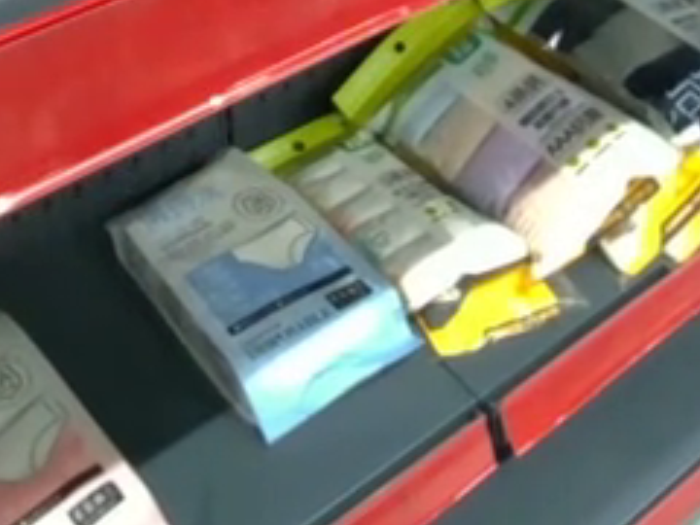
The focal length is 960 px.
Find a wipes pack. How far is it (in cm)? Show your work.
Position in the image: (278, 301)
Endpoints: (188, 343), (333, 231)
Span in pixels = sqrt((333 - 188)^2 + (343 - 231)^2) = 183 px
True span: about 12.7 cm
Distance = focal length * true span / span in pixels = 960 * 12.7 / 183 = 66.6 cm
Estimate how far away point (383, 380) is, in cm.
63.1
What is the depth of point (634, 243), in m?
0.689
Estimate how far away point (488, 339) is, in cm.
65.6
